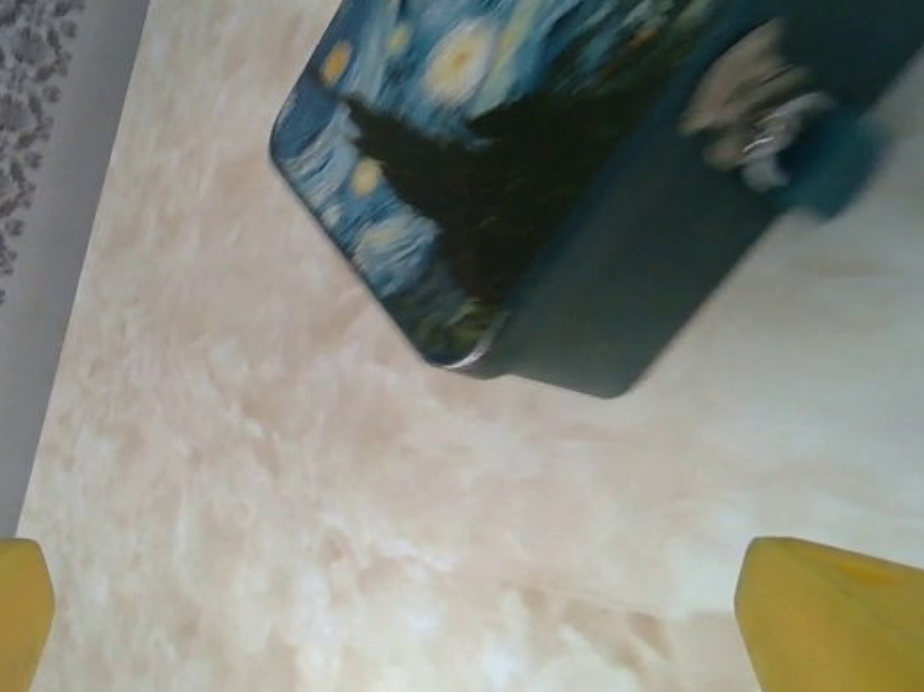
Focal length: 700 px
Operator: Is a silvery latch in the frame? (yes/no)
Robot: Yes.
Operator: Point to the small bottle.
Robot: I'd need a view that shows the small bottle, and this one doesn't.
